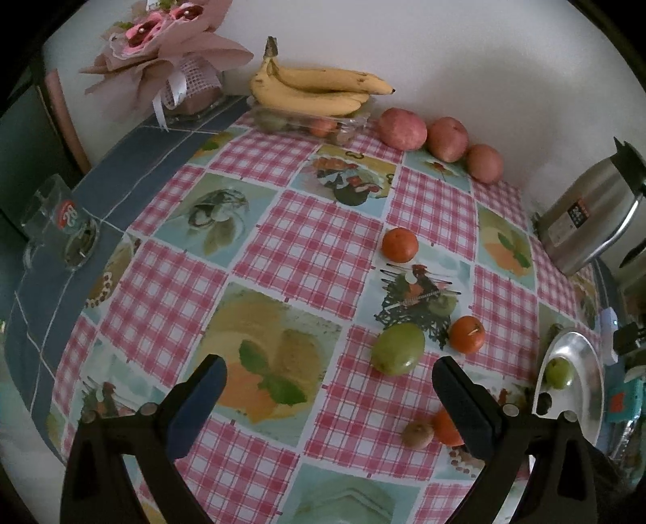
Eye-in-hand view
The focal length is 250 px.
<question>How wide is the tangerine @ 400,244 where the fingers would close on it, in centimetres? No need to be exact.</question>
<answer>4 centimetres.</answer>
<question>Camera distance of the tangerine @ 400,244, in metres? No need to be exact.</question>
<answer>0.23 metres.</answer>
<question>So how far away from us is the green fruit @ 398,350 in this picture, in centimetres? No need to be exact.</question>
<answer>18 centimetres.</answer>
